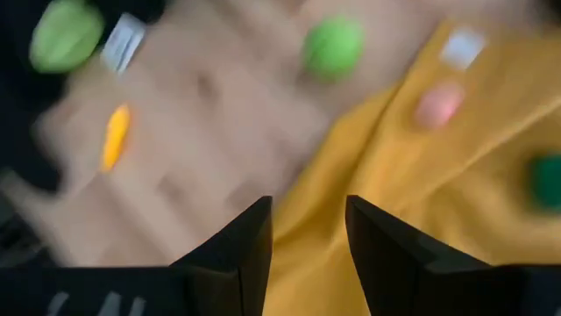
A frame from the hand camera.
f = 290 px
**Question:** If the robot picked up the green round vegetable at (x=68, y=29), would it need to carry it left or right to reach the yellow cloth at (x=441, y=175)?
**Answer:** Right

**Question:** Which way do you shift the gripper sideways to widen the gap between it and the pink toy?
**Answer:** Left

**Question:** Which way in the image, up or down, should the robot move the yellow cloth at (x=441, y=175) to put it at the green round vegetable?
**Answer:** Up

